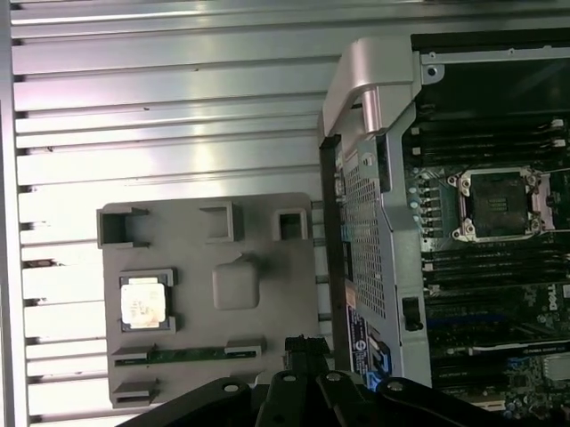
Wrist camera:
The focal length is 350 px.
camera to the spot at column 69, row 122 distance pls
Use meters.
around 0.373 m
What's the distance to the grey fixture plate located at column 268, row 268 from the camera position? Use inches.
around 14.4 in
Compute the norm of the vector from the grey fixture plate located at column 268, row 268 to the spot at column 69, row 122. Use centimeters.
around 26.4 cm
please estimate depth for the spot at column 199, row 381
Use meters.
around 0.359 m
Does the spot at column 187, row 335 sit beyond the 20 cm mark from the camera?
yes
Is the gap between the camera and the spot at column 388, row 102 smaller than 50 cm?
yes
